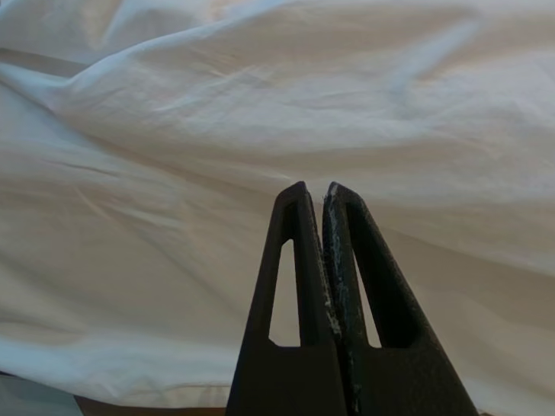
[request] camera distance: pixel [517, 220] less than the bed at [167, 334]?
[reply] Yes
